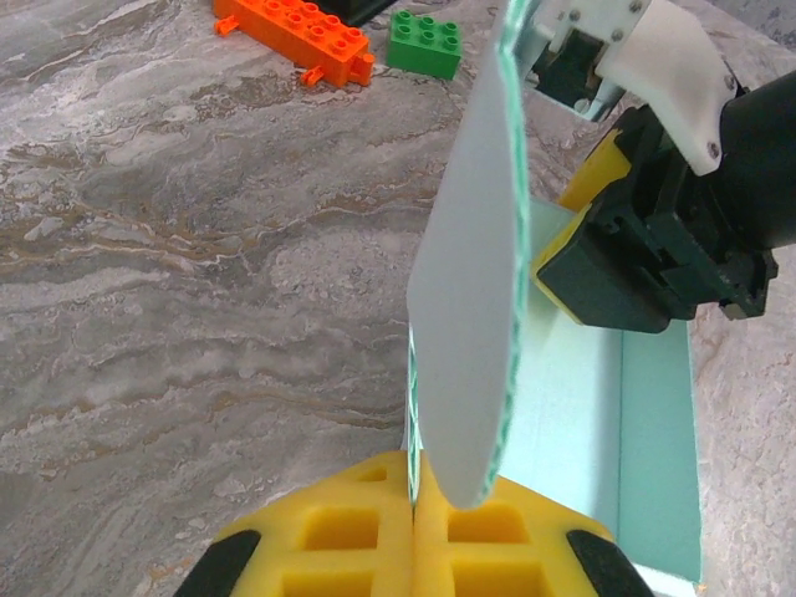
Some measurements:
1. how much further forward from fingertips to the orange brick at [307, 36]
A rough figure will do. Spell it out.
twenty-six centimetres
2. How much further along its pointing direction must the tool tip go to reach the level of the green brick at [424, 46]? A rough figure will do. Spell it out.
twenty-nine centimetres
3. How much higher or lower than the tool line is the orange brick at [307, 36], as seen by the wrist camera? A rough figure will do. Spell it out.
up: nine centimetres
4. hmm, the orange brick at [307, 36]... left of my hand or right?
left
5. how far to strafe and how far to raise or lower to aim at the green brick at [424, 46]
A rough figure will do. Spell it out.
right: one centimetre, then up: eight centimetres
